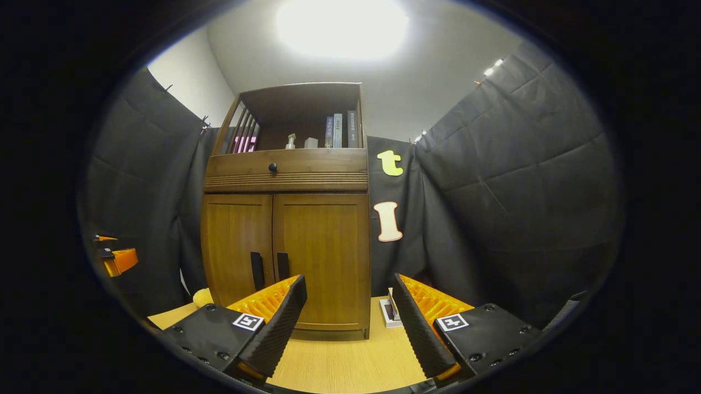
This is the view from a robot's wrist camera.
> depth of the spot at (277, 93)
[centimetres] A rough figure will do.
around 65 cm
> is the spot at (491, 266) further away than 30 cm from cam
yes
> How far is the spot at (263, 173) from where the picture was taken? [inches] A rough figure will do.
around 19 in
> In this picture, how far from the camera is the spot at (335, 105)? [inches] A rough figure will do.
around 30 in
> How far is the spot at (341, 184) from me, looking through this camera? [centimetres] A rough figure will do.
around 50 cm
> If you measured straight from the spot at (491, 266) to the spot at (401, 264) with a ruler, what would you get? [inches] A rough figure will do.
around 27 in
